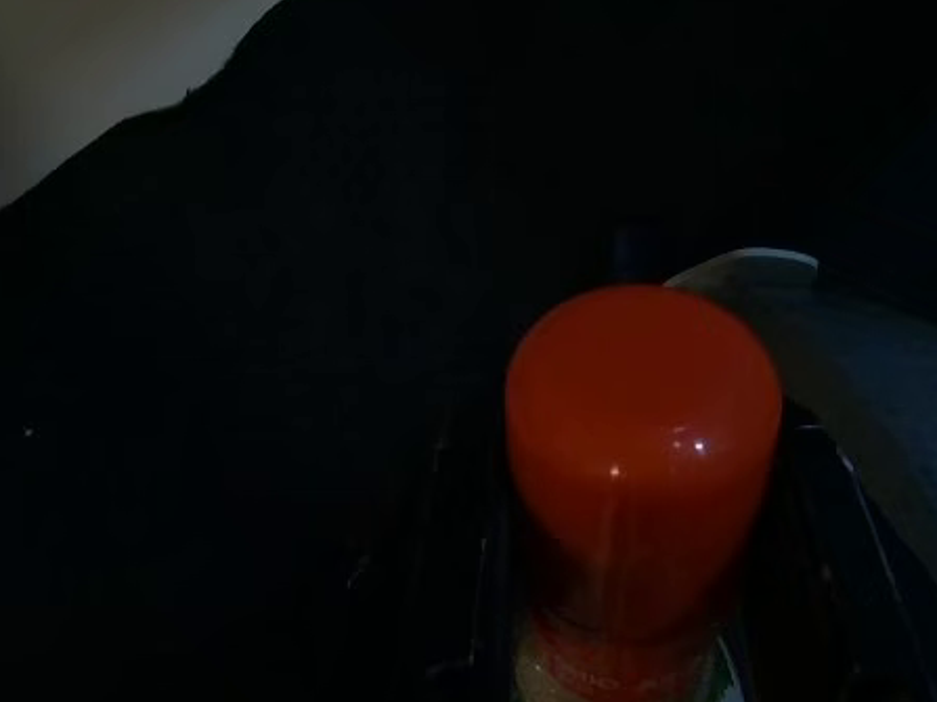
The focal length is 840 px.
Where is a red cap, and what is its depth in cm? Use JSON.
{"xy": [646, 399], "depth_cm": 7.4}
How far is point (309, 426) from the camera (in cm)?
53.9
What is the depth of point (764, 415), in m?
0.07
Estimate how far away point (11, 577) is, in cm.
52.1
